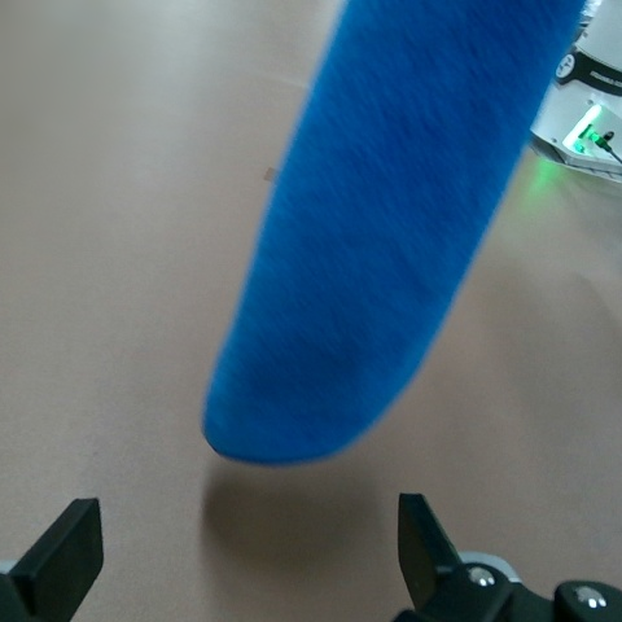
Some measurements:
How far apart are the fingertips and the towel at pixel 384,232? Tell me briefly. Around 110 mm, I'd say.
